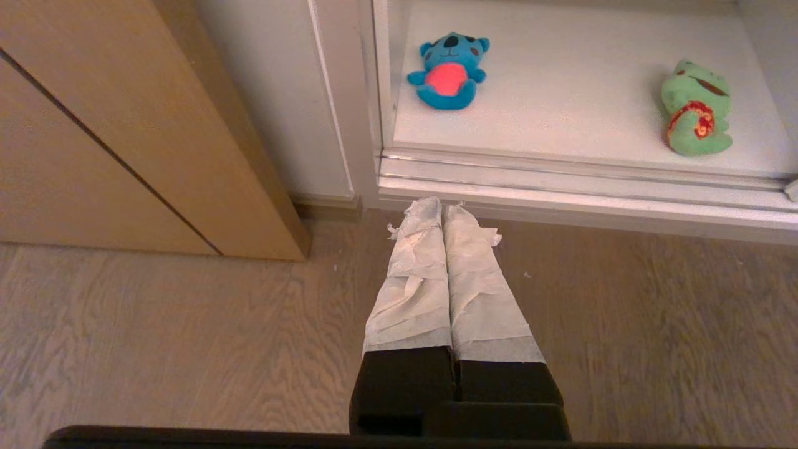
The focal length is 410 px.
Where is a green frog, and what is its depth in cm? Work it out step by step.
Position in the image: (696, 100)
Edges: (692, 62), (702, 154)
Apparent span = √((702 − 692)² + (154 − 62)²) = 93 px
Actual span ≈ 17.1 cm
Depth = focal length × actual span ÷ apparent span = 410 × 17.1 ÷ 93 = 75.4 cm
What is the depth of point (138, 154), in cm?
45.1
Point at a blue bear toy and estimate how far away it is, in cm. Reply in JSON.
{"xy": [450, 77], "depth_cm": 74.0}
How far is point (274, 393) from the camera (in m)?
0.648
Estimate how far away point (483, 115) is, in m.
0.785
